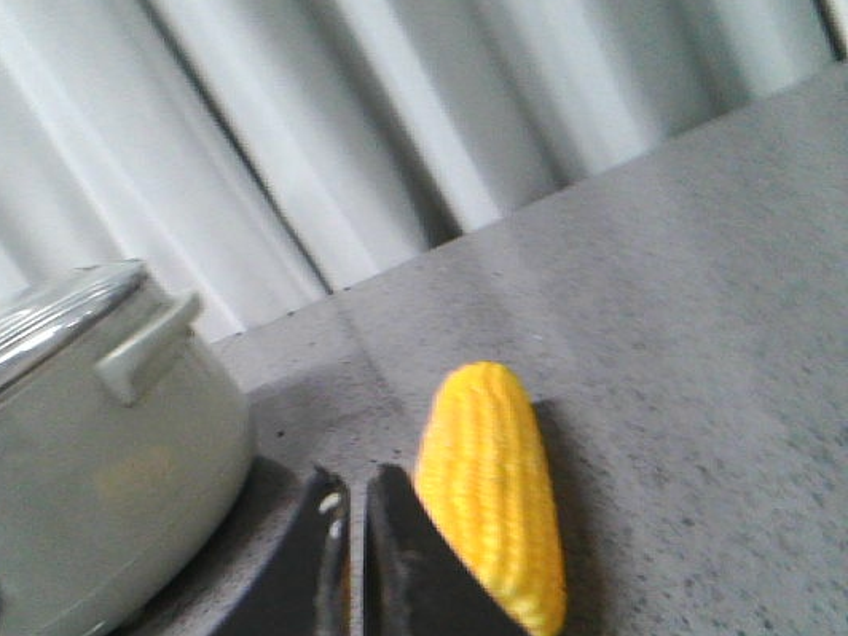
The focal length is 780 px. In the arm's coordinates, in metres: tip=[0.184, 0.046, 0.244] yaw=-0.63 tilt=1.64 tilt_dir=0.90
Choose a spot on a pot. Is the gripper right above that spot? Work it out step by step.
Pot: pixel (45, 451)
Spot straight below the gripper: below the image
Gap right in the image: about -0.163 m
Gap up in the image: about 0.224 m
Image right, in the arm's axes = (cos(yaw), sin(yaw)) = (cos(-0.63), sin(-0.63)) = (0.808, -0.589)
Image up, in the arm's axes = (-sin(yaw), cos(yaw)) = (0.589, 0.808)
Move = gap right * image right + gap up * image up = -0.163 * (0.808, -0.589) + 0.224 * (0.589, 0.808) = (0.000, 0.277) m
Target = tip + move = (0.184, 0.046) + (0.000, 0.277) = (0.184, 0.323) m
Distance to move = sqrt(0.000^2 + 0.277^2) = 0.277 m
Lined up (within 0.02 m)? 0.277 >= 0.02, so no
